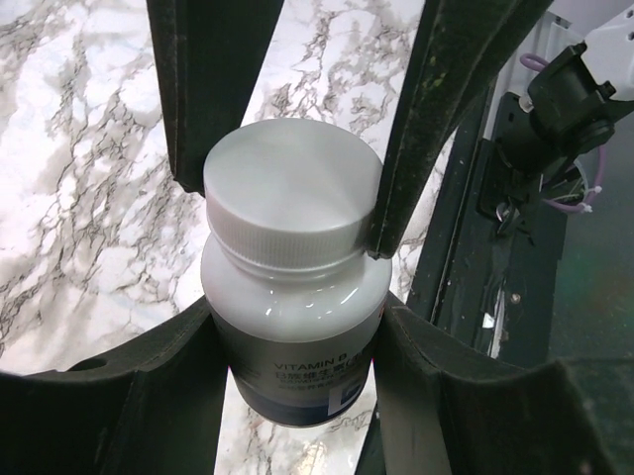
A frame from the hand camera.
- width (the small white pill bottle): 1.9 in
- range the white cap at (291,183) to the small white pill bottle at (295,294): 1.0 in
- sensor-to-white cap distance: 3.1 in
